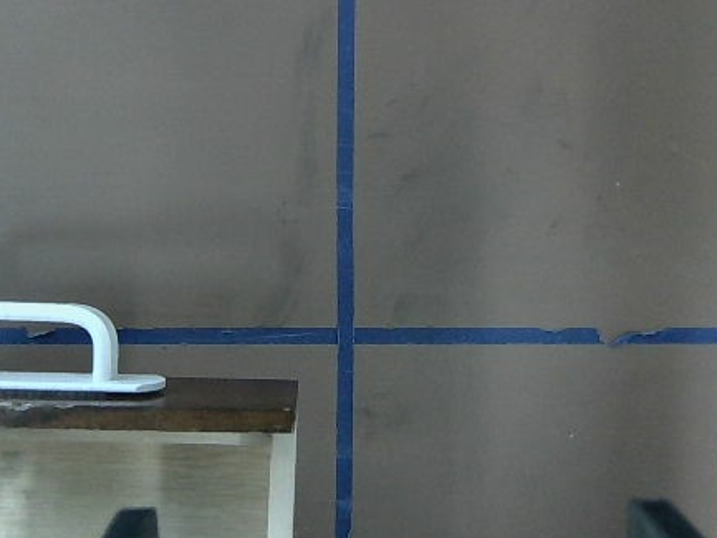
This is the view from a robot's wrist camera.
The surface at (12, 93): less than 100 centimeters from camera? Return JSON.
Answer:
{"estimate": true}
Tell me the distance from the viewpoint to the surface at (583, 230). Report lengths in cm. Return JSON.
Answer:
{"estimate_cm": 46.6}
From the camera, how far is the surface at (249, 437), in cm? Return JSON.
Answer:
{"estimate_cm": 29.2}
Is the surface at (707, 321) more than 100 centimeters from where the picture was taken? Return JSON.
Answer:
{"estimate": false}
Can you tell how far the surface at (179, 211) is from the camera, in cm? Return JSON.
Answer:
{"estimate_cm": 45.3}
